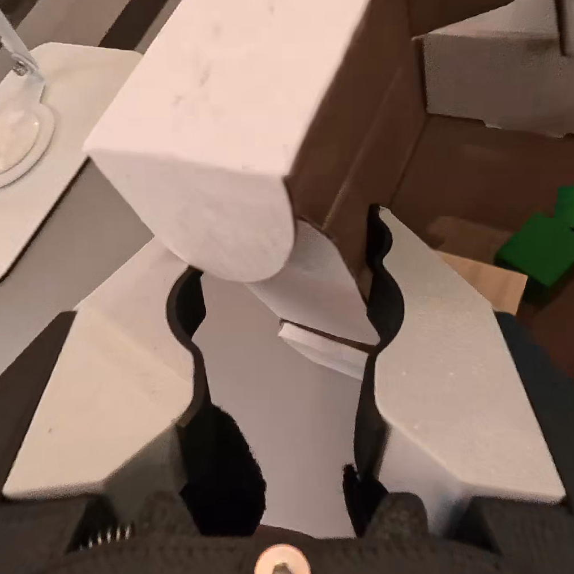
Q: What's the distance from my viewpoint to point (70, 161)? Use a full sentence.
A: From the viewpoint of this photo, point (70, 161) is 33.3 cm away.
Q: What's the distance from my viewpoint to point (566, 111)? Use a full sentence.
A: From the viewpoint of this photo, point (566, 111) is 20.3 cm away.
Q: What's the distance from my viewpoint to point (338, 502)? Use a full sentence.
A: From the viewpoint of this photo, point (338, 502) is 19.4 cm away.
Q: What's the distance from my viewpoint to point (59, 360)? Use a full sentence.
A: From the viewpoint of this photo, point (59, 360) is 8.2 cm away.
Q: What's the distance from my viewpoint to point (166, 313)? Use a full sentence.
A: From the viewpoint of this photo, point (166, 313) is 9.2 cm away.
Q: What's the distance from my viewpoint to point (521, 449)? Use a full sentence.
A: From the viewpoint of this photo, point (521, 449) is 6.8 cm away.
